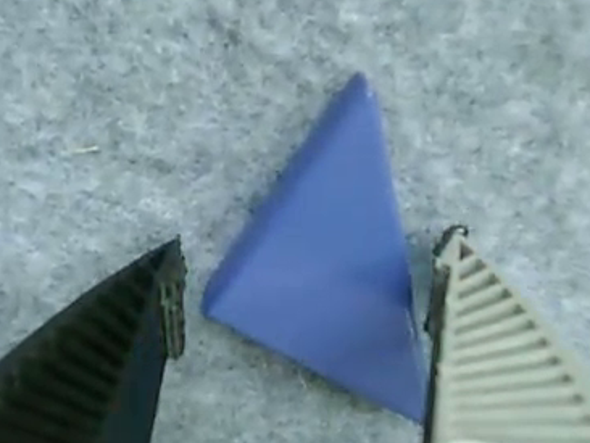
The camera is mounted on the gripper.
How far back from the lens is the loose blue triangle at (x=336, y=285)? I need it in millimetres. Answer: Roughly 119 mm
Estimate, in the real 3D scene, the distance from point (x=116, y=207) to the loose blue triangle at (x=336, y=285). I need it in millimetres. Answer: Roughly 39 mm
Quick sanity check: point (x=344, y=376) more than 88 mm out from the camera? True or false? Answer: True
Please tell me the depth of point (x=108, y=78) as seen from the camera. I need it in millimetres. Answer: Roughly 111 mm
